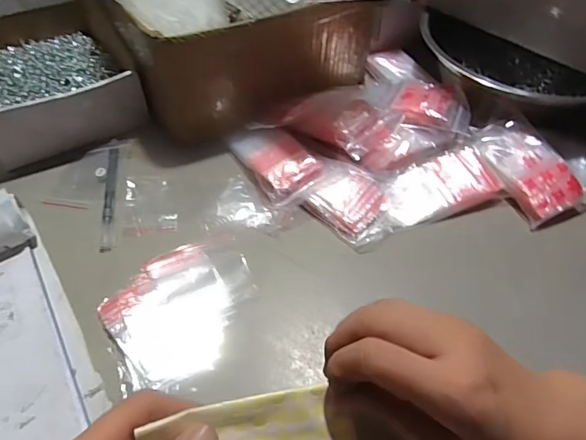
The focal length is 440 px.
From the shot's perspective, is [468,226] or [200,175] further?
[200,175]

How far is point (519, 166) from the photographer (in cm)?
42.1

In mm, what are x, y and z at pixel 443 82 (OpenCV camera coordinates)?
(182, -166, 528)

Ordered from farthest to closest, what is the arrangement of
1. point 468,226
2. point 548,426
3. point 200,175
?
1. point 200,175
2. point 468,226
3. point 548,426

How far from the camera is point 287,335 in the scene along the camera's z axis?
1.142 ft

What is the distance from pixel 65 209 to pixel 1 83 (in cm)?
22.4

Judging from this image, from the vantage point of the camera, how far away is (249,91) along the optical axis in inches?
18.49

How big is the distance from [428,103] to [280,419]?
356mm

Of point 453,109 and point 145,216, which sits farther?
point 453,109

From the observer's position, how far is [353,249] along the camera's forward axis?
393 mm

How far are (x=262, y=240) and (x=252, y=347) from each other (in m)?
0.098

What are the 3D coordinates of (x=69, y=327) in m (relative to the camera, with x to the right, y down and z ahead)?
(-0.173, 0.083, 0.339)

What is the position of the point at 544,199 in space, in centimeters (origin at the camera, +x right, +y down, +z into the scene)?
(23.3, -1.9, 40.6)

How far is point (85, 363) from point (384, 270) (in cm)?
25.0

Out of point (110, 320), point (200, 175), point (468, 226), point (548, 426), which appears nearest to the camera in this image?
point (548, 426)

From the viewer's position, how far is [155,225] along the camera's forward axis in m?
0.409

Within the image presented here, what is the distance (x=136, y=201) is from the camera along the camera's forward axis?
424 mm

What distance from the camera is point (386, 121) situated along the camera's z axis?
44.5 cm

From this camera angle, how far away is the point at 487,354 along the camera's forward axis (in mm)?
225

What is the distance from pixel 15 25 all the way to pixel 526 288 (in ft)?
2.220

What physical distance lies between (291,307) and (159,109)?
0.866 ft

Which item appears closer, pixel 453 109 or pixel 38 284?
pixel 38 284

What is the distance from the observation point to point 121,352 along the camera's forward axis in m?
0.328
